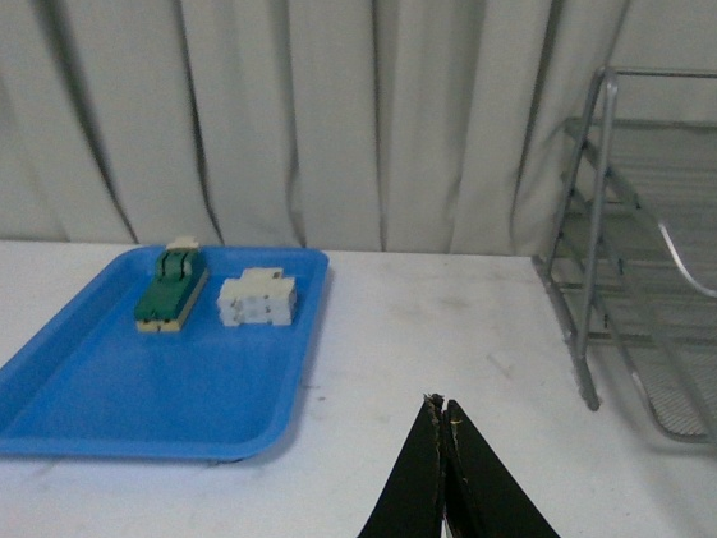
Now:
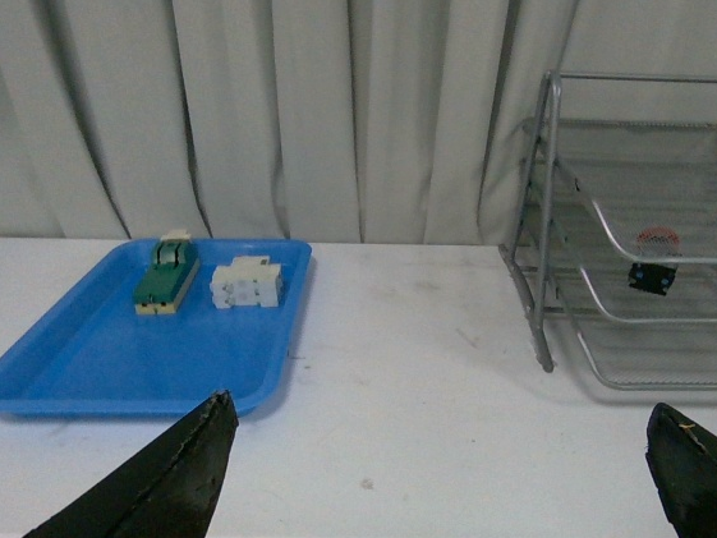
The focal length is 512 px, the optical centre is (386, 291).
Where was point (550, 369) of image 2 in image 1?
[595, 407]
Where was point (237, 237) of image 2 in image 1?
[249, 244]
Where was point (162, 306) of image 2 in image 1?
[166, 322]
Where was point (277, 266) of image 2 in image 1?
[291, 280]
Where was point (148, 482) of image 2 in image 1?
on the gripper
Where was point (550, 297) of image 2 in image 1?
[595, 322]
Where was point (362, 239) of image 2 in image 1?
[383, 248]
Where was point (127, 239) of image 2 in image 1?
[133, 244]
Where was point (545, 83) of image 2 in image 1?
[596, 82]
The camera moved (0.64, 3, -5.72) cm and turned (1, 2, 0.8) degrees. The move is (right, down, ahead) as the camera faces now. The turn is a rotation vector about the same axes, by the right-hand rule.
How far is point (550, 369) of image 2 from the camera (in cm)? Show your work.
Match in image 1: (595, 407)
Lens distortion: small
Without the rotation = (595, 407) rotated by (-1, -2, -0.8) degrees = (577, 412)
Parallax in y = 412 − 369 = 43 px
Pixels from centre = 412 − 291 = 121 px
Depth = (focal length × move down − pixels from centre × move ahead) ÷ parallax = (512 × 3 − 121 × (-5.72)) ÷ 43 = (1536 − (-692.12)) ÷ 43 = 2228.12 ÷ 43 = 51.8 cm
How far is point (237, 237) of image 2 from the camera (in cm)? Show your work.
Match in image 1: (249, 244)
Lens distortion: small
Without the rotation = (249, 244) rotated by (-1, -2, -0.8) degrees = (229, 255)
Parallax in y = 255 − 237 = 18 px
Pixels from centre = 255 − 291 = -36 px
Depth = (focal length × move down − pixels from centre × move ahead) ÷ parallax = (512 × 3 − (-36) × (-5.72)) ÷ 18 = (1536 − 205.92) ÷ 18 = 1330.08 ÷ 18 = 73.9 cm
